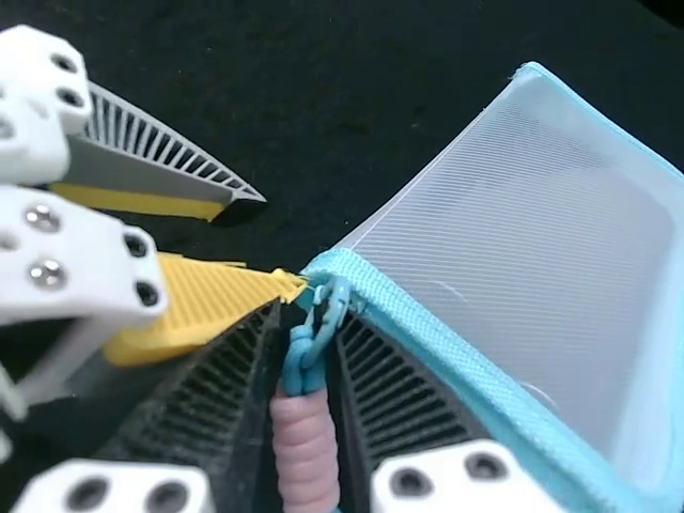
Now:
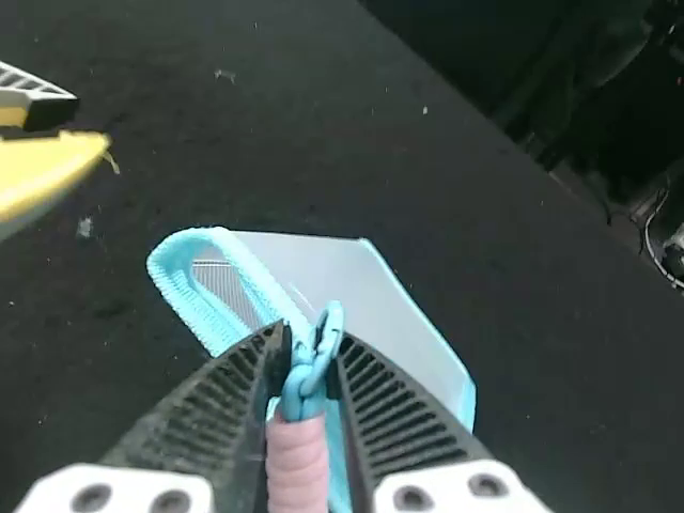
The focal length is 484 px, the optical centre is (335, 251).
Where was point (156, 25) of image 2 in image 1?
out of view
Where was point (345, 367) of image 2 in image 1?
on the gripper
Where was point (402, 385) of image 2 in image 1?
on the gripper
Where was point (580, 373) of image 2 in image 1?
out of view
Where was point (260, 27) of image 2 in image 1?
out of view
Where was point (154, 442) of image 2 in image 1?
on the gripper
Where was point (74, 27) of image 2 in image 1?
out of view
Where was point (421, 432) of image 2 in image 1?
on the gripper
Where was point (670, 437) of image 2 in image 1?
out of view
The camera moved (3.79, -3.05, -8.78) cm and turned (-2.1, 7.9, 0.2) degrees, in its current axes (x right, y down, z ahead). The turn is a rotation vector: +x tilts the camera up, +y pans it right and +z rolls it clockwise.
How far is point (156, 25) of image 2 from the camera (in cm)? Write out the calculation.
In image 1: out of view, so can't triangulate
Depth by eye ~ 42.6 cm
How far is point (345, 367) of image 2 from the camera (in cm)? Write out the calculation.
In image 1: it moves with the camera, so can't triangulate
Depth by eye ~ 11.4 cm
